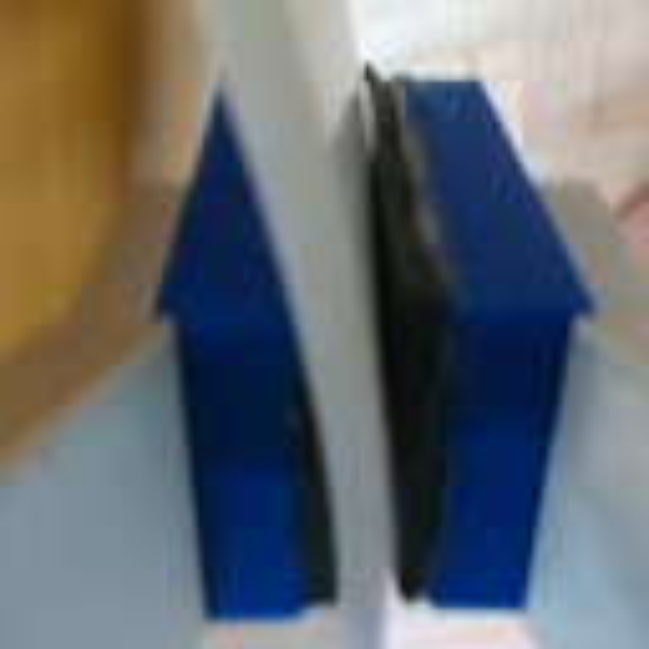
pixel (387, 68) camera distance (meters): 0.238
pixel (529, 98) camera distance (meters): 0.245
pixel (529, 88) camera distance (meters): 0.243
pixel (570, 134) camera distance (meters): 0.250
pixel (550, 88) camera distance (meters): 0.243
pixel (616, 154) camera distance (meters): 0.253
